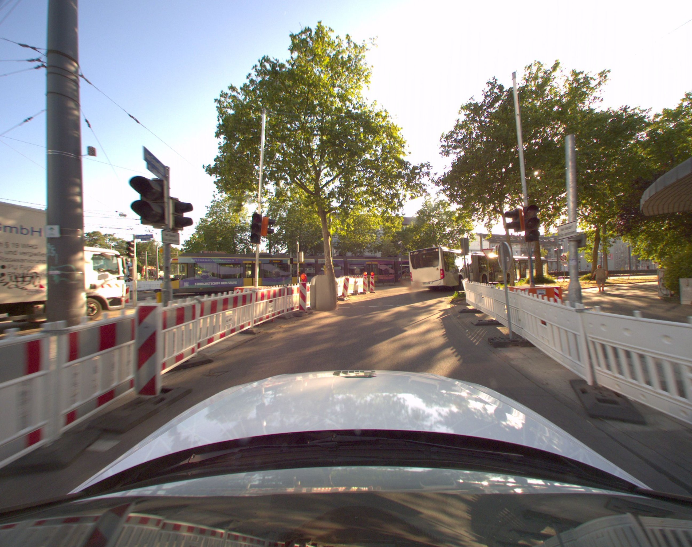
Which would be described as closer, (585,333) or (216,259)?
(585,333)

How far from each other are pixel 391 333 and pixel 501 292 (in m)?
2.95

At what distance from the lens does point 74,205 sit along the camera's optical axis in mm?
6641

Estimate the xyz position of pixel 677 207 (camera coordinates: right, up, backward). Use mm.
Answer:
(9876, 1936, -7837)

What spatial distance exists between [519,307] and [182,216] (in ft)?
22.7

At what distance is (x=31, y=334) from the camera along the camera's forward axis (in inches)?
261

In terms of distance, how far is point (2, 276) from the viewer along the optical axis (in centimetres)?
650

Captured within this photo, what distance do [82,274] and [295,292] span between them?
226 inches

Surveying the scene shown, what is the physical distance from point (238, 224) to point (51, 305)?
2118 inches

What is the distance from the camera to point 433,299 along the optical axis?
1441 cm

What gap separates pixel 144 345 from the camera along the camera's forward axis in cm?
296

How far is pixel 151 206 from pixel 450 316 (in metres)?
8.57

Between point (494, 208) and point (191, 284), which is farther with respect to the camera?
point (191, 284)

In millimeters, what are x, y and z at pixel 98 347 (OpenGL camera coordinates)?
(-2541, -749, -2611)

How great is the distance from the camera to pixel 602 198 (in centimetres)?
2061

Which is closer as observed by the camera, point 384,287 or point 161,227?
point 161,227

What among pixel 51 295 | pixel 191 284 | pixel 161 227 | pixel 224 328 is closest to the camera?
pixel 161 227

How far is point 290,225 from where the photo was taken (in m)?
43.5

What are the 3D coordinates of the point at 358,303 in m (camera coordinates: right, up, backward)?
(0.38, -1.53, -12.78)

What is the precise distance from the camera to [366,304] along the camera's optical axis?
12.1 metres

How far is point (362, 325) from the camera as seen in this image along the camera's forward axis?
753 cm

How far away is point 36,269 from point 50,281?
1530 mm

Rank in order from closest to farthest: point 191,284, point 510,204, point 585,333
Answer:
point 585,333 → point 510,204 → point 191,284
